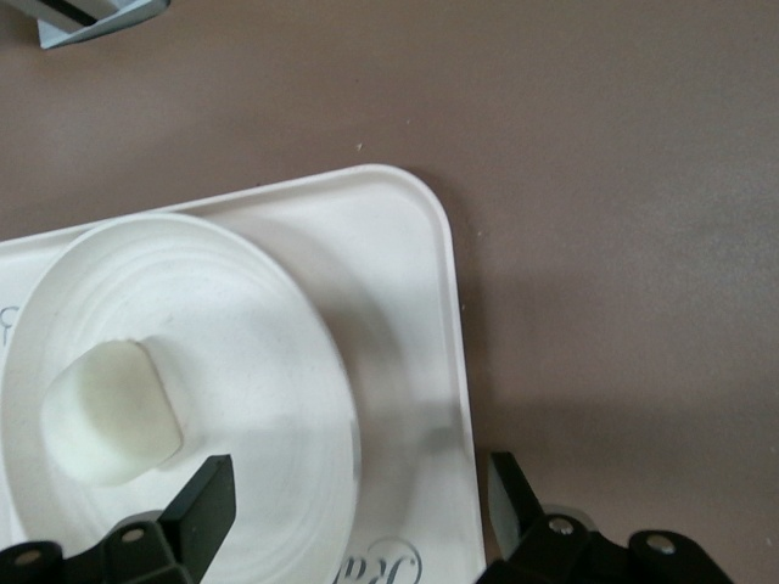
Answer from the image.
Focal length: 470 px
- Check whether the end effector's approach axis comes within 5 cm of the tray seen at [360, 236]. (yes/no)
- no
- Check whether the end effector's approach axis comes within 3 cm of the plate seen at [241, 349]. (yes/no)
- no
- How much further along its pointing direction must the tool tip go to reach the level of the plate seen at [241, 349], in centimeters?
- 5.6 cm
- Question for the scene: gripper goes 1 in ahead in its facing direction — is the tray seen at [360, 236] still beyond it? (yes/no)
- yes
